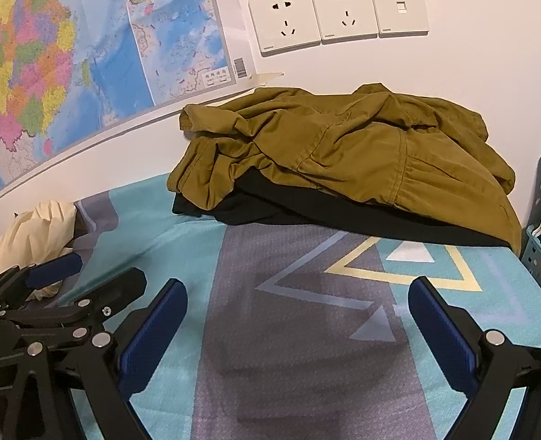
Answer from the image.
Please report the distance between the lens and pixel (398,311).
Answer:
18.1 cm
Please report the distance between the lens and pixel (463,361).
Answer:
5.8 cm
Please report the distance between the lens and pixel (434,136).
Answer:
25.1 cm
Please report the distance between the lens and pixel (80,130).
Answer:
39.8 cm
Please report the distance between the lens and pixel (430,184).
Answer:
21.7 cm
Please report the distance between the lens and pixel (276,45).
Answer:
32.5 cm
